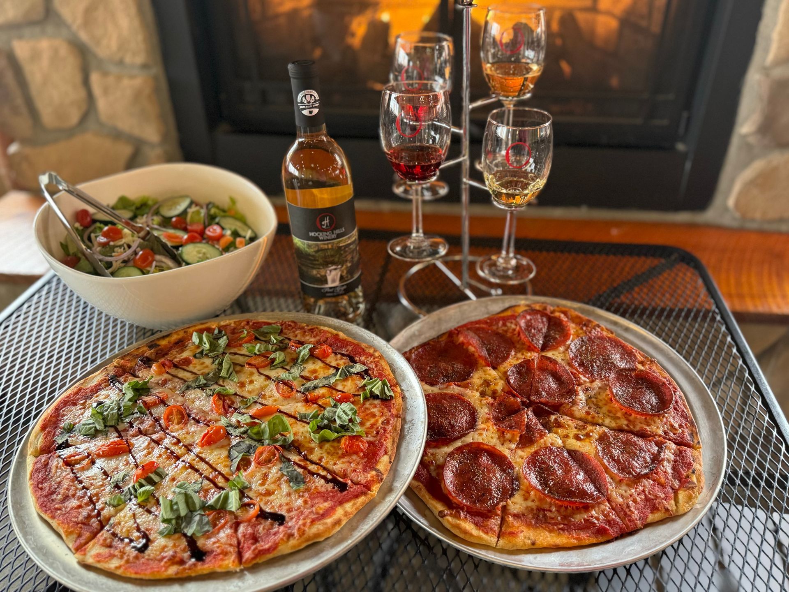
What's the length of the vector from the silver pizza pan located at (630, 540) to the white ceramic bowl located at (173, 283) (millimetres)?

Around 505 millimeters.

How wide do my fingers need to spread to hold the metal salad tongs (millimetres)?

Around 59 millimeters.

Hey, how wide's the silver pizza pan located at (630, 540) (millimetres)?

Around 318 millimeters.

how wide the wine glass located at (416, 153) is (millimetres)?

Around 66 millimeters.

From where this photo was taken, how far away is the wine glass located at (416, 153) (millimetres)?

Around 880 millimeters.

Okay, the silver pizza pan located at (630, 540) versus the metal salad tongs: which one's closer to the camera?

The silver pizza pan.

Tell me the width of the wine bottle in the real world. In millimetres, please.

Around 66 millimeters.

